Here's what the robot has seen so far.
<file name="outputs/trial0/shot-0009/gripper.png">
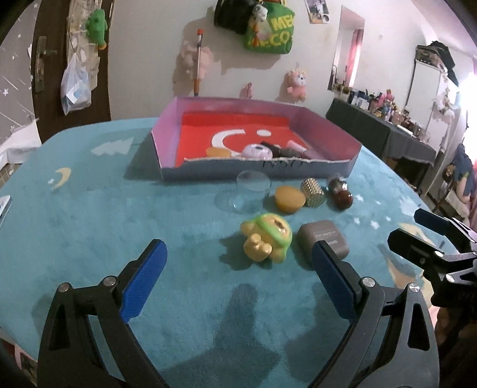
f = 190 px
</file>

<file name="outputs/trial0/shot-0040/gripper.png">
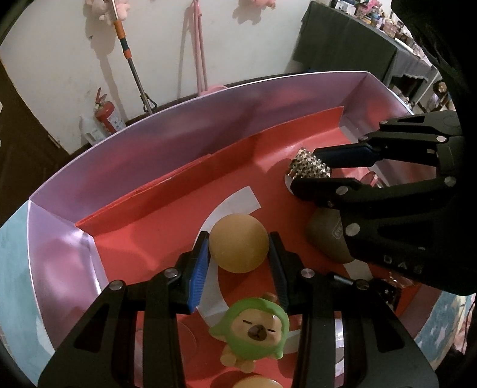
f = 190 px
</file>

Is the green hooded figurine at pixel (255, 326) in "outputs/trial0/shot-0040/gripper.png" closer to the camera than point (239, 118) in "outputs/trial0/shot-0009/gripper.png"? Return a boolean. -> True
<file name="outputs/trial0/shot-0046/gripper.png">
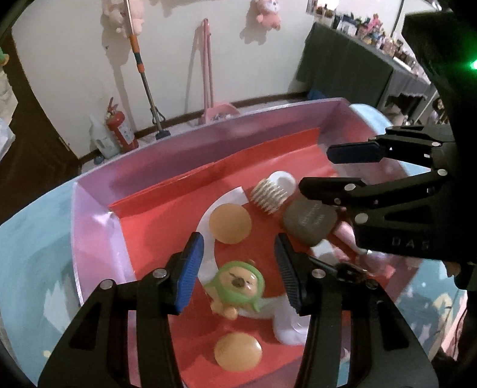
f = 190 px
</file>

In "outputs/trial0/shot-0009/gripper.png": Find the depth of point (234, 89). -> ~1195 mm
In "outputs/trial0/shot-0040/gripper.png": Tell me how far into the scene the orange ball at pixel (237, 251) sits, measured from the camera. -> ~109 mm
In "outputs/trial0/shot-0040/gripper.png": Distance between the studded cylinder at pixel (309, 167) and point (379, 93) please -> ~124 mm
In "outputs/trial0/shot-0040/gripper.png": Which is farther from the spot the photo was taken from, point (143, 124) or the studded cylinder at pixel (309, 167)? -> The studded cylinder at pixel (309, 167)
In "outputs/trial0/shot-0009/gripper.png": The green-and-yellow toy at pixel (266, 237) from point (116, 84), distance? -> ~1481 mm
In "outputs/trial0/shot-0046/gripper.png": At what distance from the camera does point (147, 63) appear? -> ~744 mm
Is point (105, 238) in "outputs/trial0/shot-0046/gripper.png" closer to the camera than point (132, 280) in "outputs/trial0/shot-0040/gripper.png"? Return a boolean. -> False
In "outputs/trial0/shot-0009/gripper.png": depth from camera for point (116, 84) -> ~967 mm
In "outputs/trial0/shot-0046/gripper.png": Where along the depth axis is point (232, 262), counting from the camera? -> ~142 mm
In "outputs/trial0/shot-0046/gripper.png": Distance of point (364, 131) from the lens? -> ~182 mm
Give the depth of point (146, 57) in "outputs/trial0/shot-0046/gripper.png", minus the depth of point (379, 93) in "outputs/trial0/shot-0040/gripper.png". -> 579 mm
